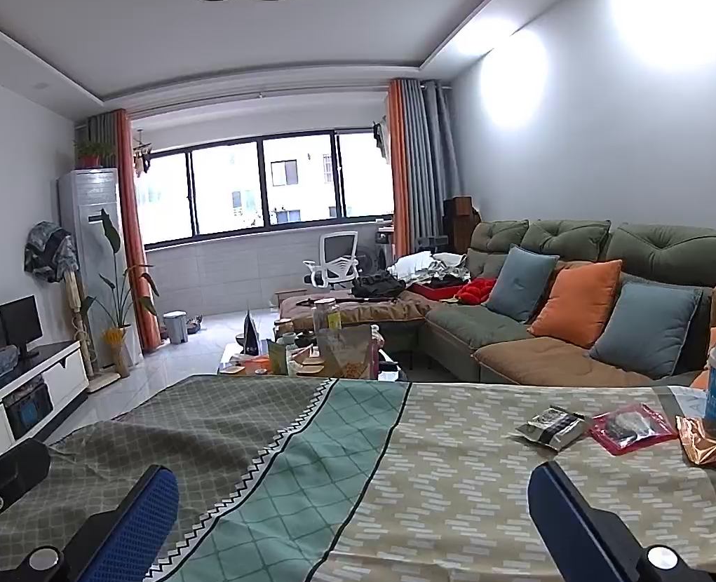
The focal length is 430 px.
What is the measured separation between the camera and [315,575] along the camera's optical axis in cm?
20.4

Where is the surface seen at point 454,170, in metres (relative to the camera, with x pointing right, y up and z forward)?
(0.901, 1.149, 3.876)

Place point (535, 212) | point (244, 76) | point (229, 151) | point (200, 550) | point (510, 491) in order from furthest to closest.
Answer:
point (229, 151) → point (244, 76) → point (535, 212) → point (510, 491) → point (200, 550)

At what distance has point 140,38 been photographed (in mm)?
2241

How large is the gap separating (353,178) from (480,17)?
114.72 inches

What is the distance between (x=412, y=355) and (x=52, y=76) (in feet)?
10.43

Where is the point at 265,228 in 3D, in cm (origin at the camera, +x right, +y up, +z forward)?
(-108.6, 75.5, 499.3)

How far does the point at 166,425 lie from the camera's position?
1.293 feet

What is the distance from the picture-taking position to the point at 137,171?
429.2 cm

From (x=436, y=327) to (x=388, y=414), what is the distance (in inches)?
73.82

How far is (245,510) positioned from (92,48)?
309.4 centimetres

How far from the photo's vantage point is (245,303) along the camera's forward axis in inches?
189.72

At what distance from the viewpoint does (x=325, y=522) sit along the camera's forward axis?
0.26 m

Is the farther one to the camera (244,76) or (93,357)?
(244,76)

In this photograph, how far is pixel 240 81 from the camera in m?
3.36

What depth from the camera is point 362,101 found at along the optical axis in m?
4.41
